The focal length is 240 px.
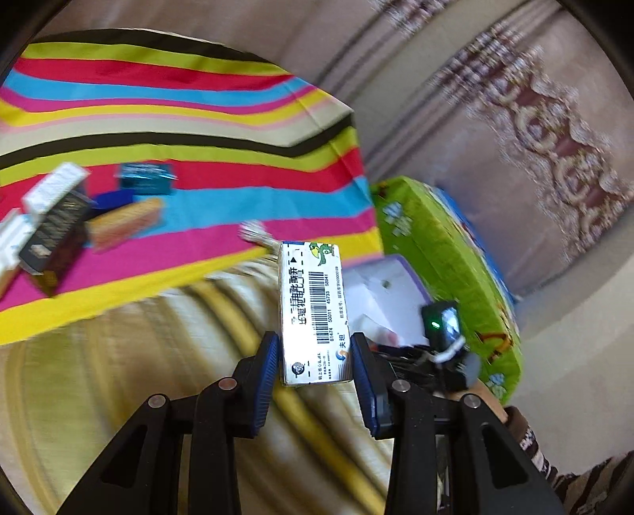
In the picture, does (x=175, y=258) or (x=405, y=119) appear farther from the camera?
(x=405, y=119)

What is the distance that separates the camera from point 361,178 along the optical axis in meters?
0.461

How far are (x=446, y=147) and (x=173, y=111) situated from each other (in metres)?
0.988

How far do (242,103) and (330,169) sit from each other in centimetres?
29.5

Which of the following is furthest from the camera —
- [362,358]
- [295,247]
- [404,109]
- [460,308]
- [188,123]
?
[404,109]

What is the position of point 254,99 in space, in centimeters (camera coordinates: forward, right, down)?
(50.3, -14.9, -44.4)

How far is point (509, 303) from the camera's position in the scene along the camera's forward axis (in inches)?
30.16

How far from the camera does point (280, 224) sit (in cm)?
32.4

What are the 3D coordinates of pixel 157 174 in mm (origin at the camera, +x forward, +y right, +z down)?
(209, -167, -104)

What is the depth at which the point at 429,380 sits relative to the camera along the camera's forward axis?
237 mm

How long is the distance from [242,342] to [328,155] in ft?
1.506

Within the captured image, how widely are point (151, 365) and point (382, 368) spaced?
0.349ft

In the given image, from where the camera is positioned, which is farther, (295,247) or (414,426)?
(295,247)

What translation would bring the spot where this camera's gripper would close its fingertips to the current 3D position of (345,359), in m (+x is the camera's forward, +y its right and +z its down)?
(-0.023, 0.015, 0.006)

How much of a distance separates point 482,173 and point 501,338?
0.729 m

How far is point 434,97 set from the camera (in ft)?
2.430

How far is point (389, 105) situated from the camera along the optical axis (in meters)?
0.812

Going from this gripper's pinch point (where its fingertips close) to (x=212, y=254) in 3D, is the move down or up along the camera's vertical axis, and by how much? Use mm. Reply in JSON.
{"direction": "up", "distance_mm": 53}

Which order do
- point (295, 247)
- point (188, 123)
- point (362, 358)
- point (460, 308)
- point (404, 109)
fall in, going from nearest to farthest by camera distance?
point (362, 358), point (295, 247), point (188, 123), point (460, 308), point (404, 109)

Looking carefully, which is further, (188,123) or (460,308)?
(460,308)

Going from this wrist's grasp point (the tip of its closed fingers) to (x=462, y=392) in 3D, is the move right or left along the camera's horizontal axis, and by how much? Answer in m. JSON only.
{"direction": "right", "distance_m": 0.171}

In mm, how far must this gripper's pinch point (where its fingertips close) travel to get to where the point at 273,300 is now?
46

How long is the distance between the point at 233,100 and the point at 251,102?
4.5 centimetres

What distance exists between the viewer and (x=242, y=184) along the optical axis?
325 mm

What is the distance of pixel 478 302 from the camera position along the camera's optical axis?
0.540m

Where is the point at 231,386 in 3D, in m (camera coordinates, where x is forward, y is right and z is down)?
(0.075, -0.028, 0.040)

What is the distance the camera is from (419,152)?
0.895 metres
